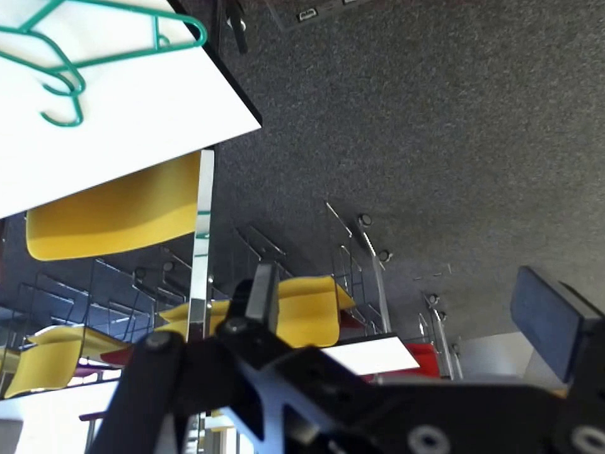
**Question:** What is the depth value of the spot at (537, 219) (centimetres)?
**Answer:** It's 262 centimetres away.

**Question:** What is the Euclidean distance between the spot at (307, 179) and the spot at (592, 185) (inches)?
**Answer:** Around 62 inches.

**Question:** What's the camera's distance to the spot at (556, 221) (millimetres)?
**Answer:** The camera is 2654 millimetres from the spot at (556, 221).

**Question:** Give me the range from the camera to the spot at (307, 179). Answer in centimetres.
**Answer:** Roughly 214 centimetres.

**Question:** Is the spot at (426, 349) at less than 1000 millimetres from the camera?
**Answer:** No

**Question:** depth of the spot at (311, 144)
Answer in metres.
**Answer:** 1.92 metres from the camera.

